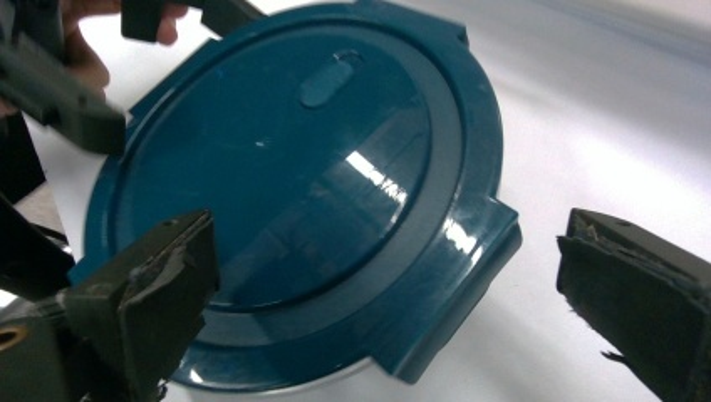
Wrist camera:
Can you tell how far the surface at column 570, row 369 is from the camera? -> 0.130 meters.
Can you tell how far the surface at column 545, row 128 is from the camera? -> 0.175 meters.
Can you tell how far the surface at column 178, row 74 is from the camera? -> 0.150 meters.
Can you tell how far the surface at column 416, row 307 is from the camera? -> 0.086 meters.
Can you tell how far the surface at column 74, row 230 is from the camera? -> 0.231 meters.
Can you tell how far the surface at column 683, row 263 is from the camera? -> 0.063 meters.
